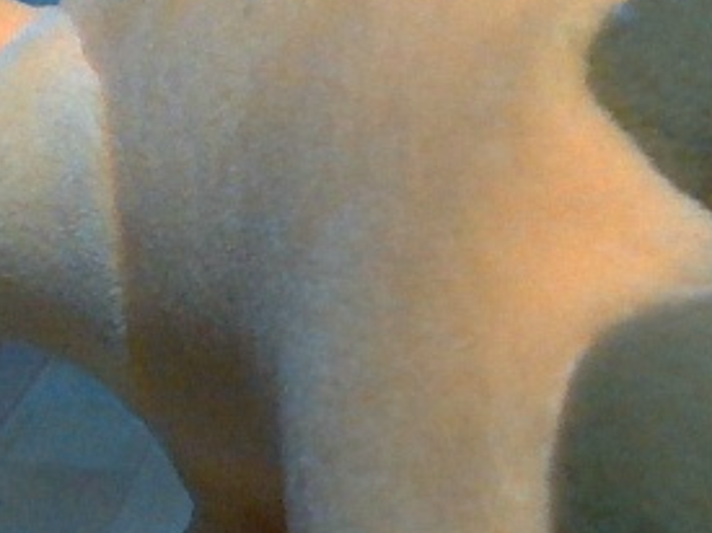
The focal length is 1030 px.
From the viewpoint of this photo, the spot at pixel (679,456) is 2 in away.
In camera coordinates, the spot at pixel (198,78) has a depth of 4 in.
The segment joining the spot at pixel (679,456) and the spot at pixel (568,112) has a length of 1 in.
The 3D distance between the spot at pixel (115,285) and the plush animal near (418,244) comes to 2 in.
